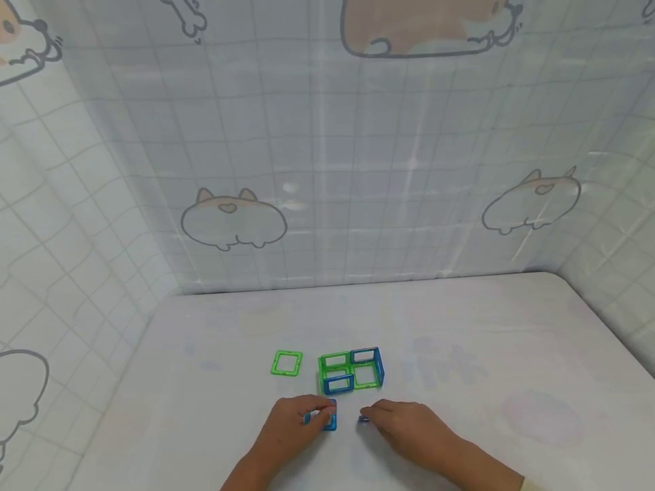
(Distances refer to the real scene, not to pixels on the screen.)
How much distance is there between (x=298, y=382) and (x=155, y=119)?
0.56 meters

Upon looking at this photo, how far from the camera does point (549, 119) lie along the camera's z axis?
1.701ft

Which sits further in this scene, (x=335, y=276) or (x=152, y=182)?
(x=335, y=276)

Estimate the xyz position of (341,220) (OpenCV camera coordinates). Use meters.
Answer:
(0.027, -0.056, 0.643)

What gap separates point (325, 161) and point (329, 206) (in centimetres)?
10.4

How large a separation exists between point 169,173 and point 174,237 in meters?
0.18

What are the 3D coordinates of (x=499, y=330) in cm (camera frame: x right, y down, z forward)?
(36.8, 20.1, 67.6)

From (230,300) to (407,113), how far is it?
606 mm

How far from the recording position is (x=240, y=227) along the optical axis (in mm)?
638

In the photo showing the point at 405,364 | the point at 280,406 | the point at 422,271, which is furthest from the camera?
the point at 422,271

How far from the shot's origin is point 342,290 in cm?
79.4

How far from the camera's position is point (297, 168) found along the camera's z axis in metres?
0.55

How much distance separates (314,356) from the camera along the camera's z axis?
2.124 ft

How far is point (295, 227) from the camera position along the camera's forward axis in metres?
0.65

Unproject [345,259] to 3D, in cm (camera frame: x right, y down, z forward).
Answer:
(4.2, 3.4, 72.9)

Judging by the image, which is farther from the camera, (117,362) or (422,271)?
(422,271)

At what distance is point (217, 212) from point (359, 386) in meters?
0.46

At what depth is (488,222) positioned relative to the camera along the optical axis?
0.67 meters

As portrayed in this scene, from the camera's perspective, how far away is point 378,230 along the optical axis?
2.180ft

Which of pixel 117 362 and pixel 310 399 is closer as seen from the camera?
pixel 310 399

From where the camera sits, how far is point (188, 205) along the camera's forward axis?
59.9 cm

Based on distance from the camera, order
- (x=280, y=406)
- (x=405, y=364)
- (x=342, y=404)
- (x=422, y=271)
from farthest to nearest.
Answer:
(x=422, y=271)
(x=405, y=364)
(x=342, y=404)
(x=280, y=406)

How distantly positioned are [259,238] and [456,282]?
0.50 m
